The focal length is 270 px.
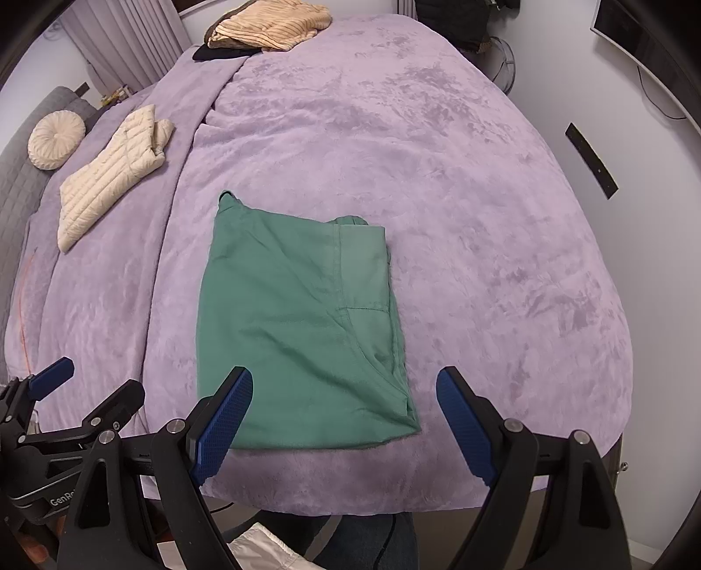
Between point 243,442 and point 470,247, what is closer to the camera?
point 243,442

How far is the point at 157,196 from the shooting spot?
0.44m

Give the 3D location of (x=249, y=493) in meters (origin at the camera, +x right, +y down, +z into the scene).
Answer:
(-0.128, 0.263, 0.275)

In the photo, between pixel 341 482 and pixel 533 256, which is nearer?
pixel 341 482

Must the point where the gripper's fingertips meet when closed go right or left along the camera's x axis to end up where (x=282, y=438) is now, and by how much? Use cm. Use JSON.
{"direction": "left", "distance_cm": 6.7}

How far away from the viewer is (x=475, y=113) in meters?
0.42

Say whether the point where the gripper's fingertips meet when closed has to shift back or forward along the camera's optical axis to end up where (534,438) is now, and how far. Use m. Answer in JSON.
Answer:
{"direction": "back", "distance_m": 0.067}

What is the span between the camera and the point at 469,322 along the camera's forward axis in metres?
0.31

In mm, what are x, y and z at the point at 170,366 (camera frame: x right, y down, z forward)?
(-267, 105, 339)

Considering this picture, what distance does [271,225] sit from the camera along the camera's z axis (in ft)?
1.16

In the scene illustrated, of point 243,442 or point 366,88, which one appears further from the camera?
point 366,88

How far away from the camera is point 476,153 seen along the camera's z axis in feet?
1.28

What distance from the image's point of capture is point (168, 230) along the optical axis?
43.5 centimetres

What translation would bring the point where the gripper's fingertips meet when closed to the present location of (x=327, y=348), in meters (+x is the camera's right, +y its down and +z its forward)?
(-0.018, 0.016, 0.144)

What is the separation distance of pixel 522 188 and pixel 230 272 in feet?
1.55

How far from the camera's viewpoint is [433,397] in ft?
0.94

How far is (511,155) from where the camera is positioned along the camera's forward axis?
0.37 metres

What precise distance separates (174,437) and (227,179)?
1.645 feet

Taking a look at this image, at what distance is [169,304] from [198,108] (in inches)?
23.00

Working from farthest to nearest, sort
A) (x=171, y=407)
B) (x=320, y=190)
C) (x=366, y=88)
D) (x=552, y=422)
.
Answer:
(x=366, y=88)
(x=320, y=190)
(x=171, y=407)
(x=552, y=422)

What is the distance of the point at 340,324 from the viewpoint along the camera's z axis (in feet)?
0.94

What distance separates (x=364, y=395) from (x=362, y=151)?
398 mm

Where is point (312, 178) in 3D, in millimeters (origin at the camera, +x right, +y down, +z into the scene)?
(-55, -202, 422)

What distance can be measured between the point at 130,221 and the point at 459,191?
643 mm

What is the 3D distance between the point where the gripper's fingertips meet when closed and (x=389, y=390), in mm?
139

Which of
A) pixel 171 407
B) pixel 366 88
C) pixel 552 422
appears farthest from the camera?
pixel 366 88

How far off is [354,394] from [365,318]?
0.08m
